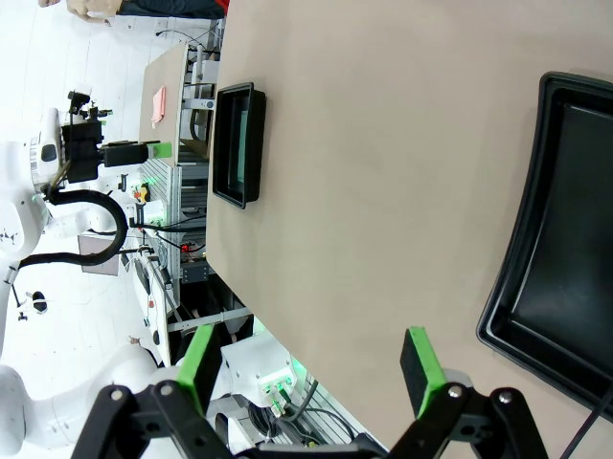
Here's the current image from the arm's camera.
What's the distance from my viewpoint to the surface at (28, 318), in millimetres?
2386 millimetres
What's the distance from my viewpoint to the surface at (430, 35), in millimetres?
251 millimetres
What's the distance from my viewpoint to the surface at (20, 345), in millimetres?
2380 millimetres
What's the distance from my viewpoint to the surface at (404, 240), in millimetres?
306 millimetres
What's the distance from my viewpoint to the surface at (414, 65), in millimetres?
271 millimetres
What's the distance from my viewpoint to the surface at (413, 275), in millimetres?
303 millimetres
